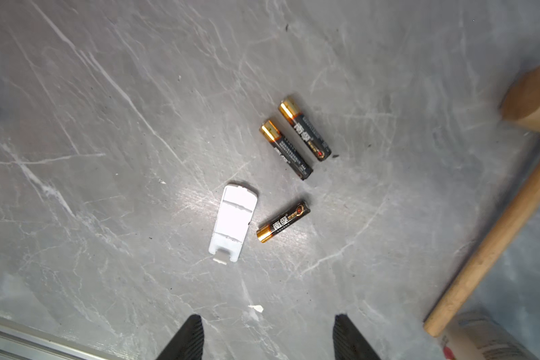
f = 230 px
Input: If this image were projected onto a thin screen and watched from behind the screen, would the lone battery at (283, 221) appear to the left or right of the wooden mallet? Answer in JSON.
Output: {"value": "right"}
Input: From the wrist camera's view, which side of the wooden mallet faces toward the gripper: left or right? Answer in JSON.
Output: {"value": "left"}
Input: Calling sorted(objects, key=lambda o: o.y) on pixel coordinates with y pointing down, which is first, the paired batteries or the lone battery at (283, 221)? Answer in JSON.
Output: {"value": "the paired batteries"}
